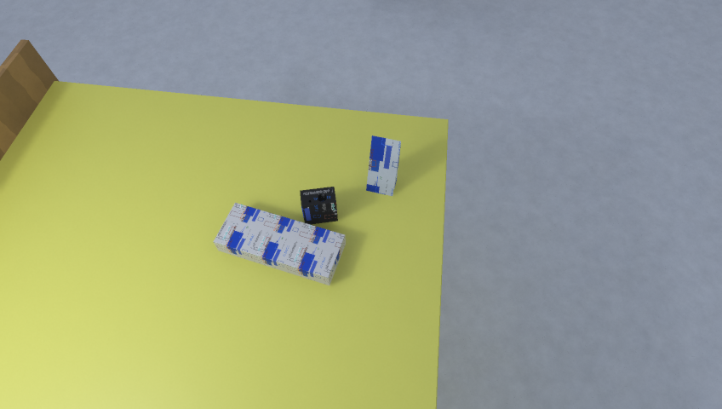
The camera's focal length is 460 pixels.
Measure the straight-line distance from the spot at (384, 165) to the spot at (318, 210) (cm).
18 centimetres
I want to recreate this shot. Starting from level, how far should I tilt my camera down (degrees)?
58°
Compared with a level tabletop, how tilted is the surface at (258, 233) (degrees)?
0°
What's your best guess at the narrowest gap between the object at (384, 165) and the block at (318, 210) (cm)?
8 centimetres
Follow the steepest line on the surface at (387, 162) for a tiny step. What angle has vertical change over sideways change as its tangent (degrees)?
73°
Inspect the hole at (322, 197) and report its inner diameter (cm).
2 centimetres
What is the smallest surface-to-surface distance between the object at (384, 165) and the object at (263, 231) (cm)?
15 centimetres
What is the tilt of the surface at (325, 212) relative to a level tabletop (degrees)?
90°
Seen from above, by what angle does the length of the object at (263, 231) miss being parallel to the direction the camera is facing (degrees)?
72°
